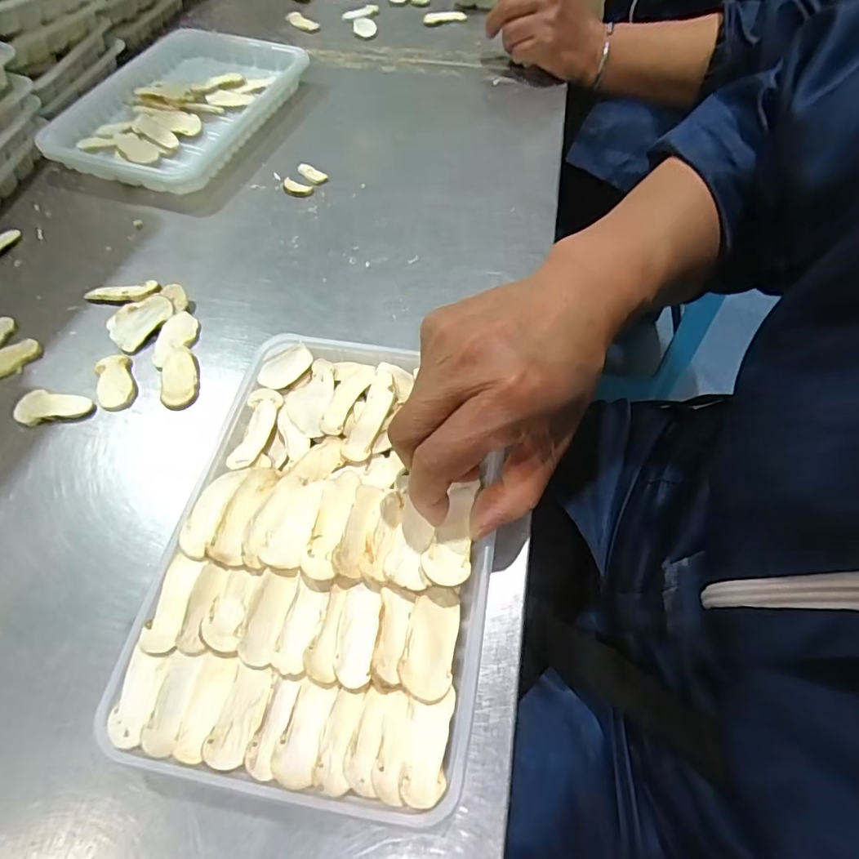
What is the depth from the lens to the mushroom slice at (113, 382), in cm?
32.4
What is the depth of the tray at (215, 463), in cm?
25.8
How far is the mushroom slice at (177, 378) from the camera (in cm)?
32.3
